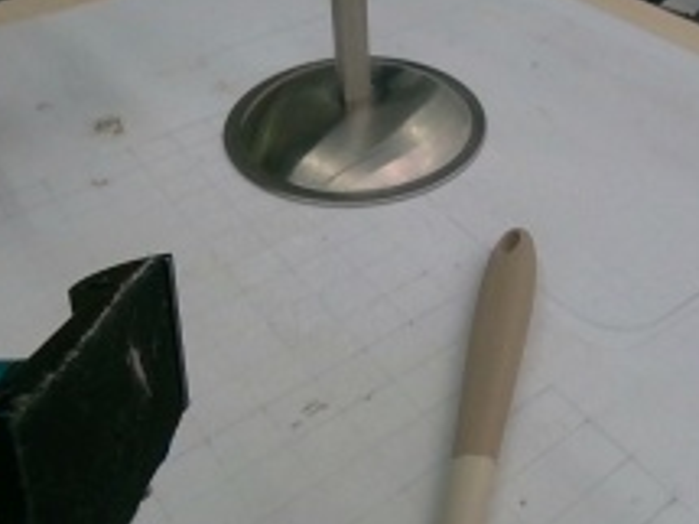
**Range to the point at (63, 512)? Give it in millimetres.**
68mm

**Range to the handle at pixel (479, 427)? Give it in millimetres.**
245mm

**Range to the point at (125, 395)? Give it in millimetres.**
81mm

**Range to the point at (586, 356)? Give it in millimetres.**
278mm

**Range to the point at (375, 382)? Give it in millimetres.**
276mm

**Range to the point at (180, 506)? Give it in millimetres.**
245mm

